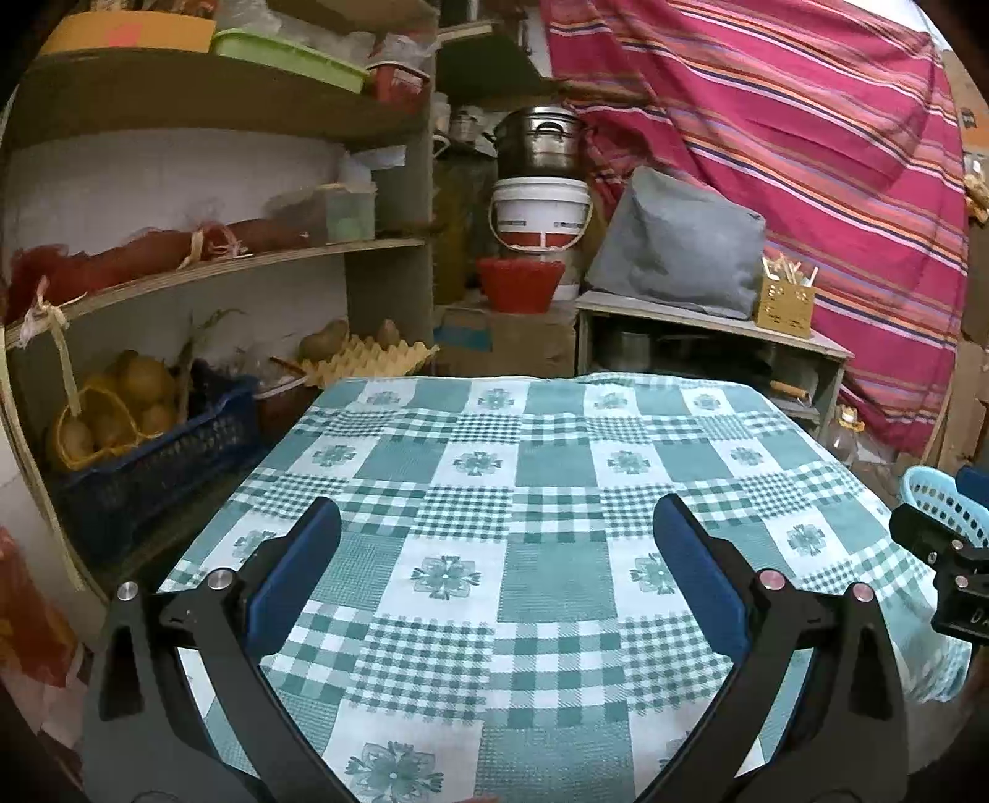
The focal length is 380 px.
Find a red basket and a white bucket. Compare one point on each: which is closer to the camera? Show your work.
Red basket: pixel (517, 285), depth ≈ 89.9 cm
White bucket: pixel (544, 215), depth ≈ 99.9 cm
Comparison: 89.9 < 99.9
Closer to the camera: red basket
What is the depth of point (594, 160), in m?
1.10
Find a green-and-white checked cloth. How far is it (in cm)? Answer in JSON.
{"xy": [496, 631], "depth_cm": 20.8}
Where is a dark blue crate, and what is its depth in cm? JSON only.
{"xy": [214, 438], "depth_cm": 42.1}
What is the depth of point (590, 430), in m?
0.45
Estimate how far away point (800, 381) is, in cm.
80.2
